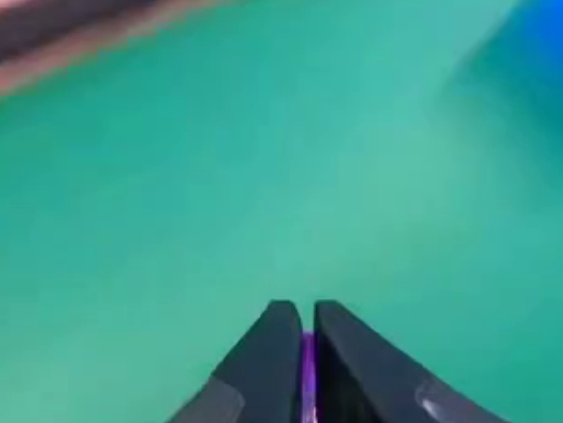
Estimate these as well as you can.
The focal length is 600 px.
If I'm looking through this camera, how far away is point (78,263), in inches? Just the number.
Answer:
7.4
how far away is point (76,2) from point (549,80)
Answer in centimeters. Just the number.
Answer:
23.3
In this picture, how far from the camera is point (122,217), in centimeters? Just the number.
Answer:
19.9
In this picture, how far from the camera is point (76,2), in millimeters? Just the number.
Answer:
222
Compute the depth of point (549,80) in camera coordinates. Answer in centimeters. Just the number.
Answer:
31.5
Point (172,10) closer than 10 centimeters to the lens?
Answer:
no
